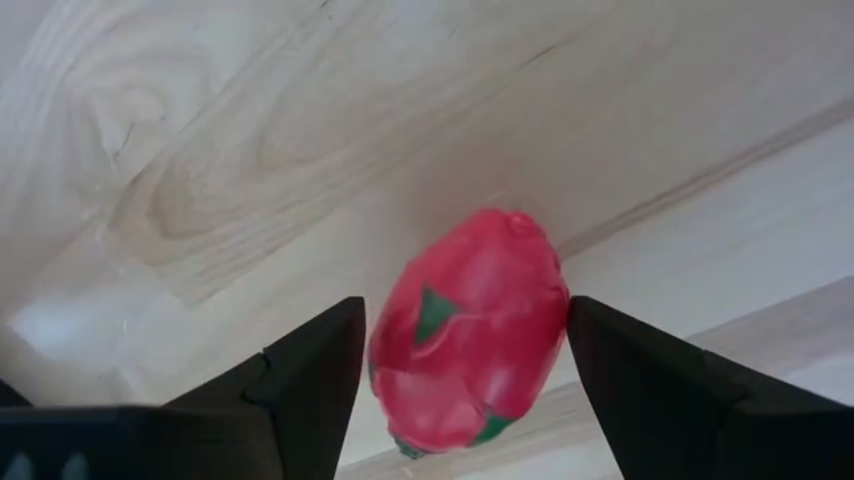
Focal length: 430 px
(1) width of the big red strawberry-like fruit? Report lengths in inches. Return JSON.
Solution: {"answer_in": 2.1}
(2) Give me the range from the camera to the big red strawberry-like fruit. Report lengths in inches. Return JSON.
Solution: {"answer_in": 3.8}
